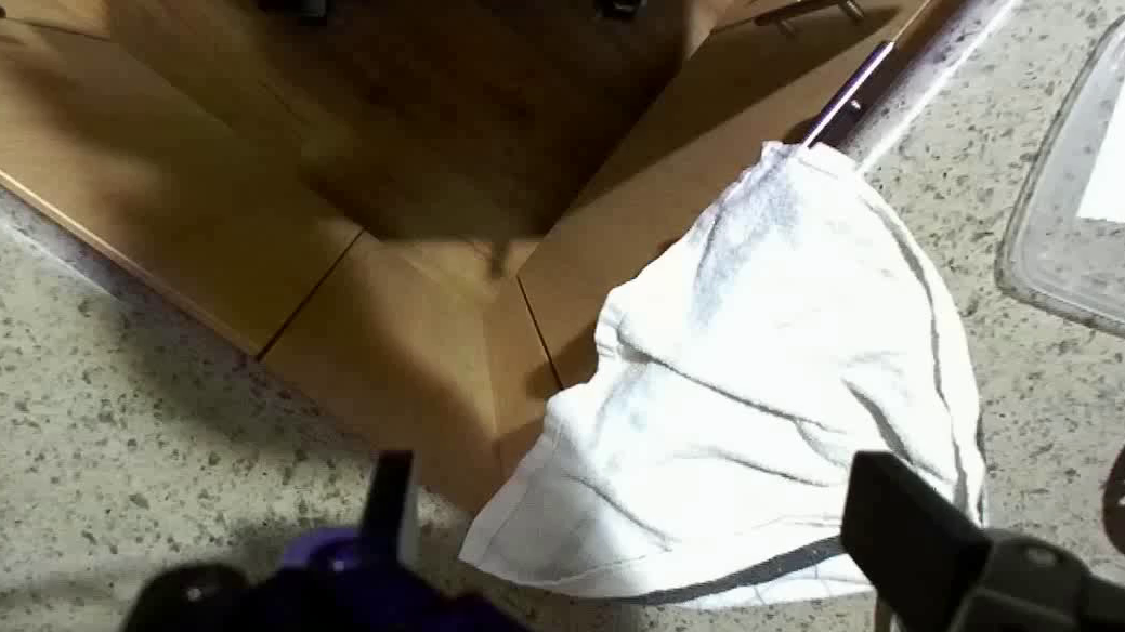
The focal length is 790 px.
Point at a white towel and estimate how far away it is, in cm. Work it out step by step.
Location: (757, 378)
Opposite edges: (594, 599), (937, 270)
Apparent span = √((937 - 594)² + (599 - 270)²) = 475 px
Real span ≈ 26.2 cm
Depth = focal length · real span / apparent span = 790 · 26.2 / 475 = 43.6 cm
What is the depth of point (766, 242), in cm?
42.7
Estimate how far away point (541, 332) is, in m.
0.824
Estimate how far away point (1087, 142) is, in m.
0.412
